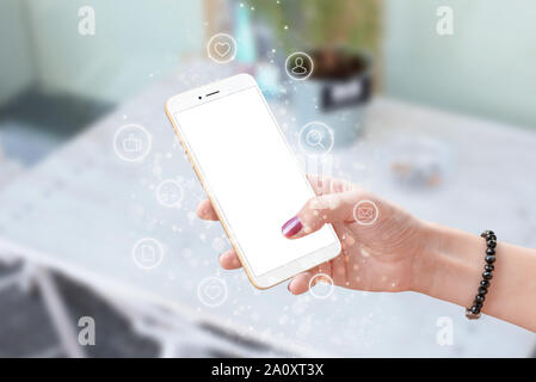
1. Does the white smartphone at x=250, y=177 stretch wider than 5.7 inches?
no
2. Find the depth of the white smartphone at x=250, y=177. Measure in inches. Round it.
28 inches
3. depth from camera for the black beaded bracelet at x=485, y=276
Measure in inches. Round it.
30 inches
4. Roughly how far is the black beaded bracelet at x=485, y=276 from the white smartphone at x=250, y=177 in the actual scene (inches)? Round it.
8 inches
